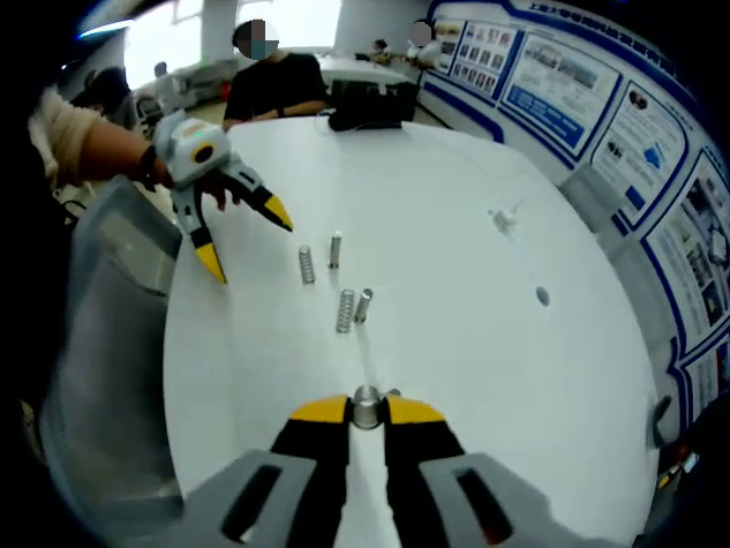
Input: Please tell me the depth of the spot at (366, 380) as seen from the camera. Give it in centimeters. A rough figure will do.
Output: Roughly 24 cm.
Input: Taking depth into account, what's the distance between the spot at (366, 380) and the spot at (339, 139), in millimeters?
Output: Roughly 552 mm.
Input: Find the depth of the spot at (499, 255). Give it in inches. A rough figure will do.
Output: Around 15 in.
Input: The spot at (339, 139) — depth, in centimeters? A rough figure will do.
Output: Roughly 55 cm.
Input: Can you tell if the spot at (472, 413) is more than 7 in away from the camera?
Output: Yes
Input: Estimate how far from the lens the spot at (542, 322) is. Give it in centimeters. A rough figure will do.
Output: Its depth is about 32 cm.
